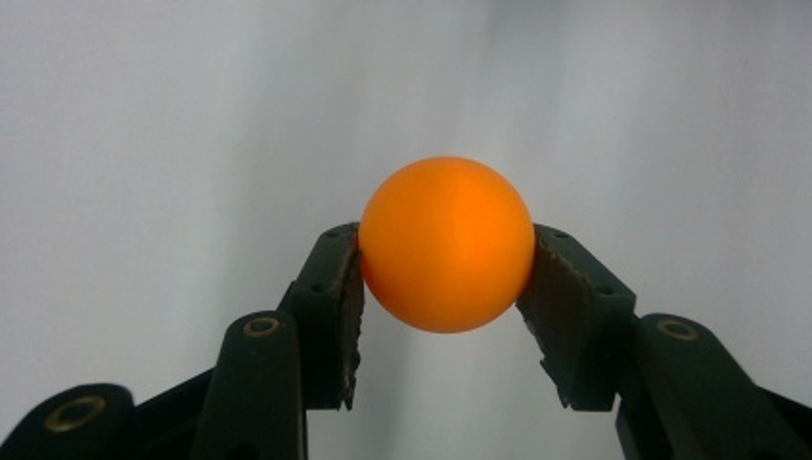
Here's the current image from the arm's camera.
How wide is the orange ball seen at (447, 236), so I know how far to open the claw?
a) 1.8 centimeters b) 3.4 centimeters
b)
